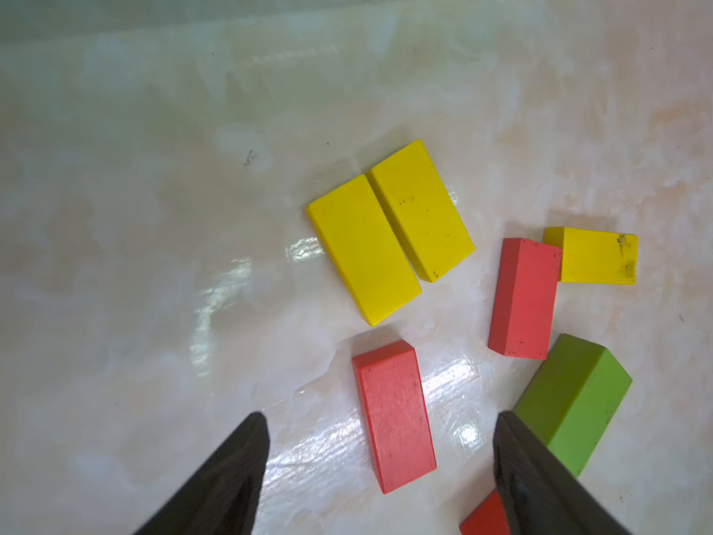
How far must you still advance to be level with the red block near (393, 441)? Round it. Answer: Approximately 3 centimeters.
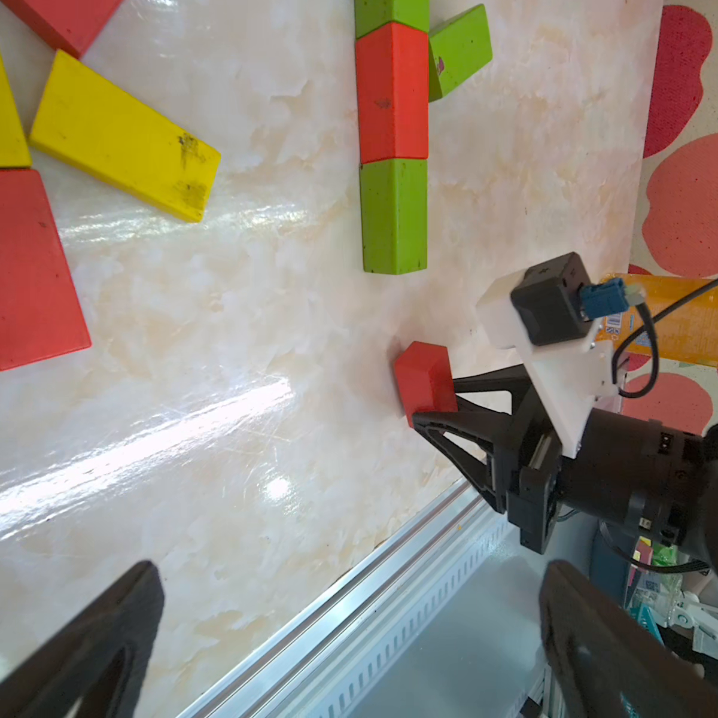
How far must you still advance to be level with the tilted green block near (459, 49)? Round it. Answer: Approximately 23 centimeters.
